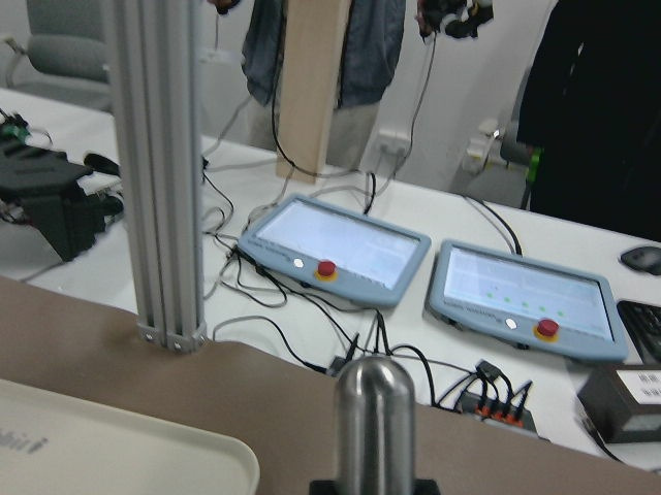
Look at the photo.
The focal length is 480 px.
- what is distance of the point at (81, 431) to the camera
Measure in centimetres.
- 40.8 centimetres.
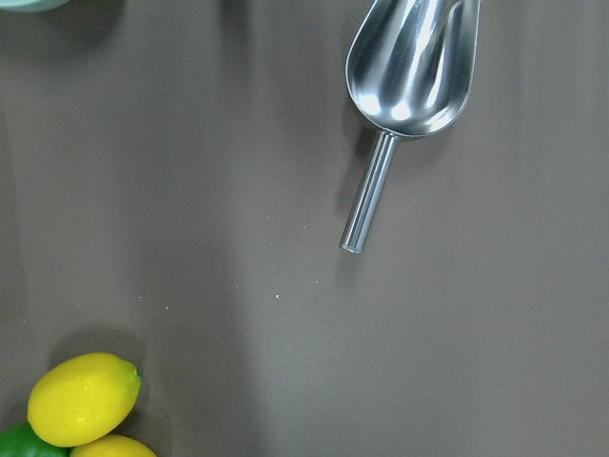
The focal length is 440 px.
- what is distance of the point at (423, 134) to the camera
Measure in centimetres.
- 33.1 centimetres.
